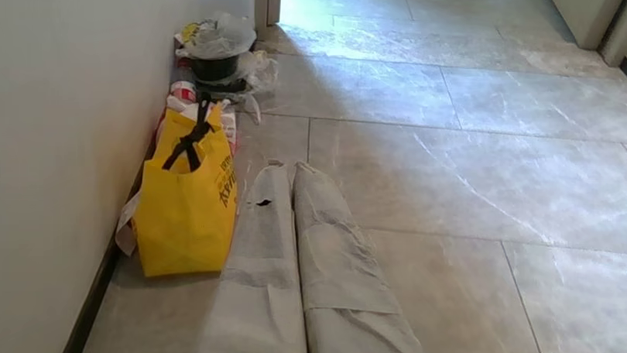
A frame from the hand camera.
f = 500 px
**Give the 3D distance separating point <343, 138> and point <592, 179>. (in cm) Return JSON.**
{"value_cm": 59.9}

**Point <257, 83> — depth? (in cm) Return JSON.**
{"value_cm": 138.7}

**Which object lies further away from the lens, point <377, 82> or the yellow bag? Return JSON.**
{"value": "point <377, 82>"}

